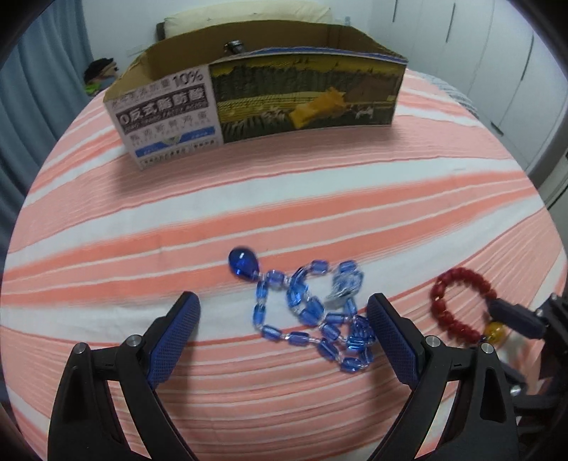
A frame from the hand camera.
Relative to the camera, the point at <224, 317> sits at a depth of 0.109 metres.
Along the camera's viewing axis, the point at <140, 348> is 0.062 metres out.
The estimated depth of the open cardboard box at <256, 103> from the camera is 0.151 metres.
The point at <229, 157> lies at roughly 0.170 metres from the camera.
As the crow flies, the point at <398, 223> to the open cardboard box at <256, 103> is 0.141 metres.
